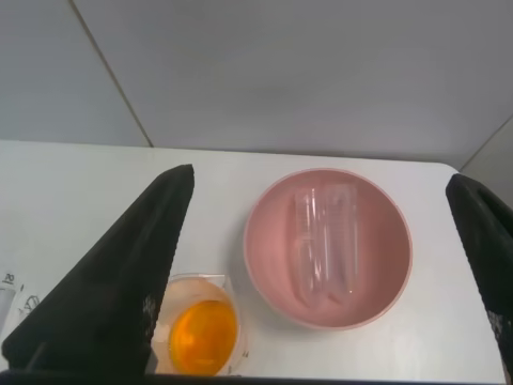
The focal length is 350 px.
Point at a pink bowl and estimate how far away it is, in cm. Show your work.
Location: (400, 266)
Edges: (244, 249), (410, 249)
Span in the image = 410 - 244 = 166 px
Physical span: about 14.6 cm
Distance = focal length * physical span / span in the image = 350 * 14.6 / 166 = 30.8 cm
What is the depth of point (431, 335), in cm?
34.1
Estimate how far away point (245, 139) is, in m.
0.405
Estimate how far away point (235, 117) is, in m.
0.368
